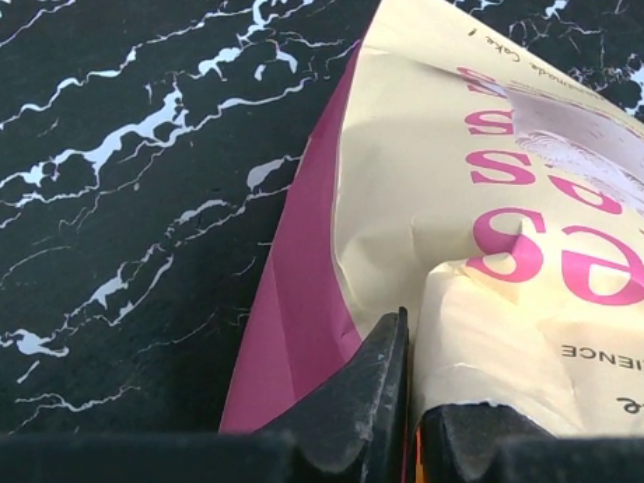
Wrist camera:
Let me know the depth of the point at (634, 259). 130 mm
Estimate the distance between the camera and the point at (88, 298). 299 mm
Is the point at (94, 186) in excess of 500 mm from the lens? no
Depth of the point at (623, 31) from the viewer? 484 mm
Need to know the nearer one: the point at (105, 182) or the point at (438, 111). the point at (438, 111)
